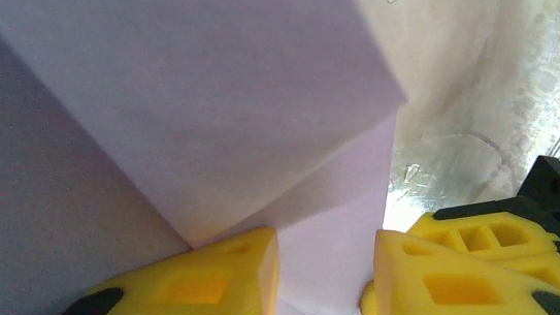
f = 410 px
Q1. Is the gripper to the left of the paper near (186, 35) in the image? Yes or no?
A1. No

